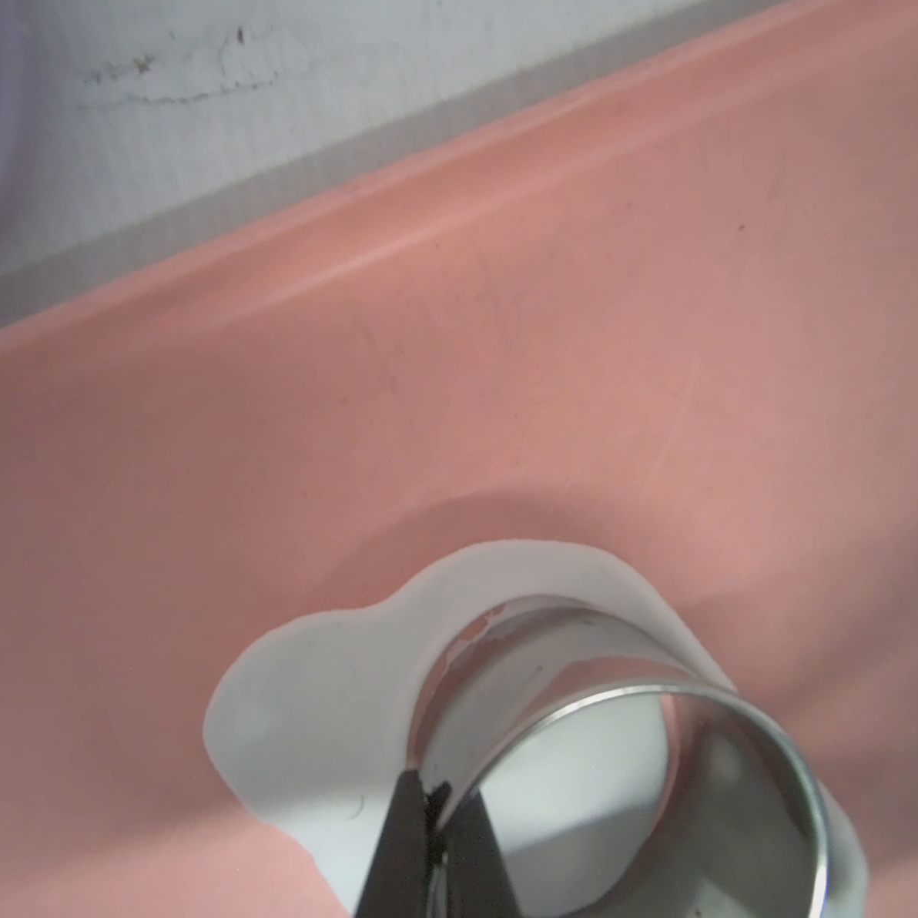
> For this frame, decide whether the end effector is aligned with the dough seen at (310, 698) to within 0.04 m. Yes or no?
Yes
